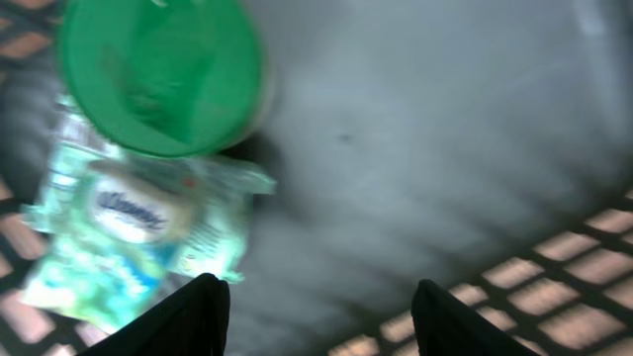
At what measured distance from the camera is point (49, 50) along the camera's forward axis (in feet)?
0.534

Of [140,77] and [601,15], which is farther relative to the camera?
[601,15]

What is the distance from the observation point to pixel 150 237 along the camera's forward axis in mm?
146

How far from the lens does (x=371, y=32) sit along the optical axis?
0.188 metres

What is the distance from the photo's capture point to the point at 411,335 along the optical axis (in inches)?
7.48

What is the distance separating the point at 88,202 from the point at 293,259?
0.118 metres

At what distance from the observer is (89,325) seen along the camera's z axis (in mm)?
175

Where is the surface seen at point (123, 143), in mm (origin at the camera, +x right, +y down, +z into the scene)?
(-67, -12, 109)

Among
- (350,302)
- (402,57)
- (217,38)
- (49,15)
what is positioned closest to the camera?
(217,38)

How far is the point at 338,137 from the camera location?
0.648 feet

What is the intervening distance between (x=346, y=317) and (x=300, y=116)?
13.8 centimetres

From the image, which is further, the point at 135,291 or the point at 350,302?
the point at 350,302

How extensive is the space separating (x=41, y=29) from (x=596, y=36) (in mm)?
303

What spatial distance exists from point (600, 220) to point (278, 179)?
0.663ft

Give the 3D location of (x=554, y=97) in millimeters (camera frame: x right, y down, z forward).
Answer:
(151, -52, 202)

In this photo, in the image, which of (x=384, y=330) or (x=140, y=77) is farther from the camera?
(x=384, y=330)

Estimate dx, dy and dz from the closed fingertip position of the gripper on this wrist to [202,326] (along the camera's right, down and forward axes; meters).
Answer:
(-0.029, 0.004, -0.013)

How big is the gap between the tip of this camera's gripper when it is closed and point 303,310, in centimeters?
13.4

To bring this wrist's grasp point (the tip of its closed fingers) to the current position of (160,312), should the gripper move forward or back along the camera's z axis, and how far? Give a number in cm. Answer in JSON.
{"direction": "back", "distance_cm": 2.7}

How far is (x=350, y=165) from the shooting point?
0.201 m

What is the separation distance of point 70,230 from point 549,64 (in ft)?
0.909

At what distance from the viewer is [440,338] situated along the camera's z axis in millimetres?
79

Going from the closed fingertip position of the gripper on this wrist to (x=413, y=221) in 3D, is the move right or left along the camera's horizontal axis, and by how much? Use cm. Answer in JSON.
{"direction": "right", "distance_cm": 6.4}

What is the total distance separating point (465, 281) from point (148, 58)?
210 mm

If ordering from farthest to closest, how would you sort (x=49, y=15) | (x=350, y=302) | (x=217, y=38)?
(x=350, y=302) → (x=49, y=15) → (x=217, y=38)

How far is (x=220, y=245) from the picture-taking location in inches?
6.72

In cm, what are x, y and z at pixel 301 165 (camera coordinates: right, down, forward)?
(-1.0, -0.8, 19.9)
